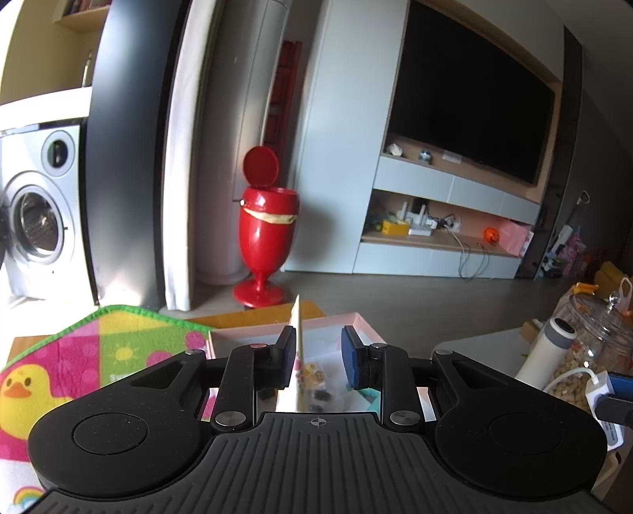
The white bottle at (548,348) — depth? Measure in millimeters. About 378 mm.
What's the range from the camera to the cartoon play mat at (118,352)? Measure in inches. I'd estimate 12.2 in.
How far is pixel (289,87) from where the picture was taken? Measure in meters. Looks like 1.543 m.
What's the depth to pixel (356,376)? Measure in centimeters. Approximately 10.4 cm.
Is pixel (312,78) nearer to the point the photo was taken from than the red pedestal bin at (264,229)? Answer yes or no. No
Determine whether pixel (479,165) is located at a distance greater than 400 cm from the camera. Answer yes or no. No
